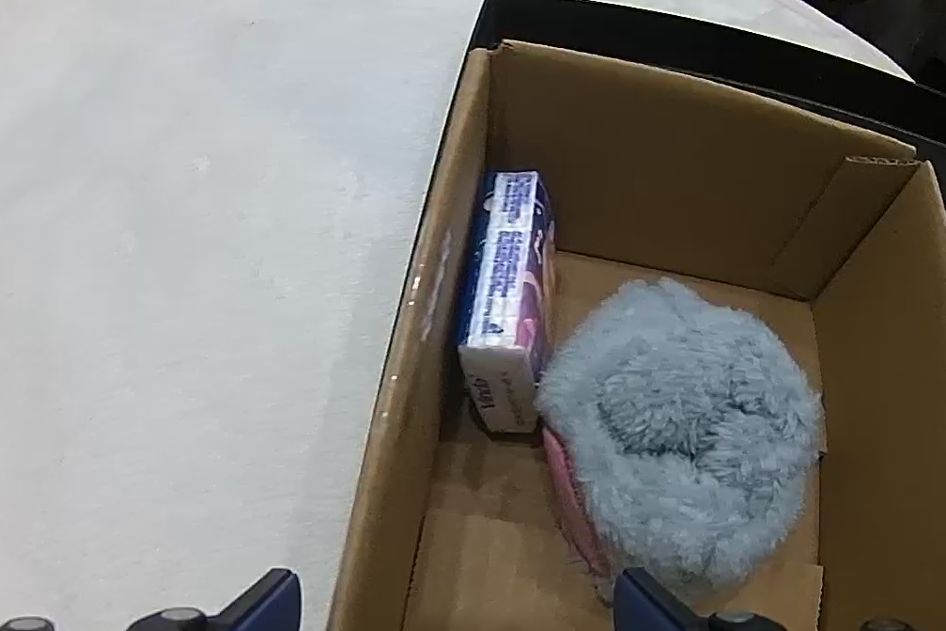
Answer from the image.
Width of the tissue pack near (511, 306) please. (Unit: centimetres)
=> About 2.2 cm
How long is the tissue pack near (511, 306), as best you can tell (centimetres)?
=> About 8.4 cm
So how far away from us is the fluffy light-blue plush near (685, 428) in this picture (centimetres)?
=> About 17.5 cm
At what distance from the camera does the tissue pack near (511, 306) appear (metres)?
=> About 0.191 m
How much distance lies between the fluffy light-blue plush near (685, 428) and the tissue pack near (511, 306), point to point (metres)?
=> About 0.057 m
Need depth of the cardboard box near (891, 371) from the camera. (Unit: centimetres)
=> About 19.0 cm
